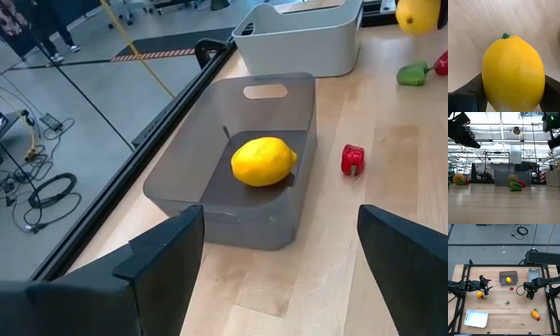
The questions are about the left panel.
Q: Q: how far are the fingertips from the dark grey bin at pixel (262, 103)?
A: 300mm.
